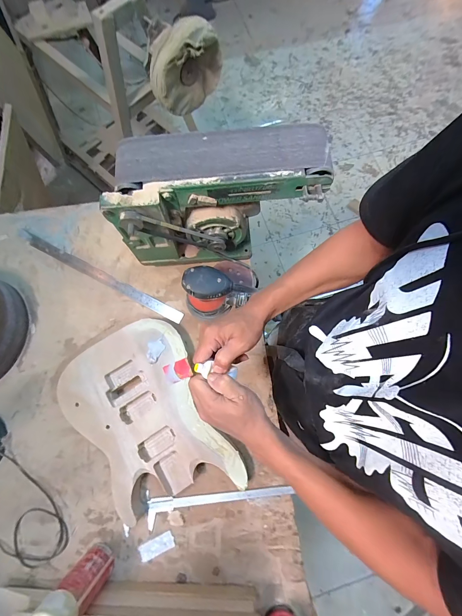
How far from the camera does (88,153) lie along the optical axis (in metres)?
1.47

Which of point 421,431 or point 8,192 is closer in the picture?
point 421,431

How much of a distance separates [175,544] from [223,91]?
2.25m

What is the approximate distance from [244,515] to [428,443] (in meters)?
0.51

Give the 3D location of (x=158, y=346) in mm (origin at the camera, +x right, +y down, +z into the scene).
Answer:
(-170, 90, 627)

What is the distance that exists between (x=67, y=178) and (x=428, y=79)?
101.52 inches

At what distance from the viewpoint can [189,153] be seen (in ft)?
1.63

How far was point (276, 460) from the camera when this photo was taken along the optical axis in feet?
1.13

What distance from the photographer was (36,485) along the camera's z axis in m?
0.60

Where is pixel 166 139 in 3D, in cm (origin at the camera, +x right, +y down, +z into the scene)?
(-12.0, -31.5, 50.0)

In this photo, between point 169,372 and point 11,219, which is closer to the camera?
point 169,372

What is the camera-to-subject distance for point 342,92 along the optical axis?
6.161 ft

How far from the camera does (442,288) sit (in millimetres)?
197

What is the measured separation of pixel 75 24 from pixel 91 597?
1815 mm

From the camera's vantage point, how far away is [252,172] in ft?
1.58

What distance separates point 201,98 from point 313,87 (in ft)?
4.53

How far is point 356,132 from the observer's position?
1.76 m

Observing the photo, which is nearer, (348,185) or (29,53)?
(29,53)

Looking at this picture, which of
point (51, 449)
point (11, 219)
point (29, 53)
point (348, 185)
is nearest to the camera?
point (51, 449)

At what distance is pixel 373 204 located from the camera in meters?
0.33

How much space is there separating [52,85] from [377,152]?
1886 millimetres

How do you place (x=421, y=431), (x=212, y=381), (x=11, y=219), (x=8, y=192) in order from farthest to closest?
(x=8, y=192), (x=11, y=219), (x=212, y=381), (x=421, y=431)

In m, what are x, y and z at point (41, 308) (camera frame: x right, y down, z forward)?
(-0.498, 0.003, 0.700)
